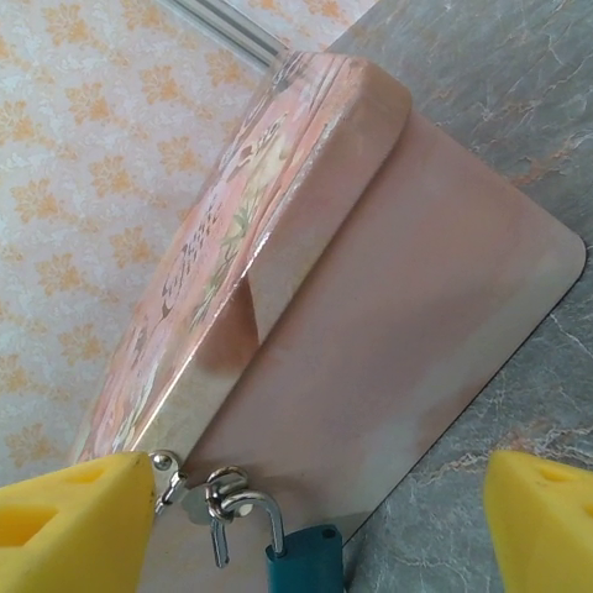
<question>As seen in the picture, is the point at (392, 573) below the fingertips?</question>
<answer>Yes</answer>
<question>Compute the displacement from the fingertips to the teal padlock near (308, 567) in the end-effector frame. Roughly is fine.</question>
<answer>Left by 0 cm, down by 7 cm, forward by 3 cm</answer>
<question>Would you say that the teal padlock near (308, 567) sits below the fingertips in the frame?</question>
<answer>Yes</answer>
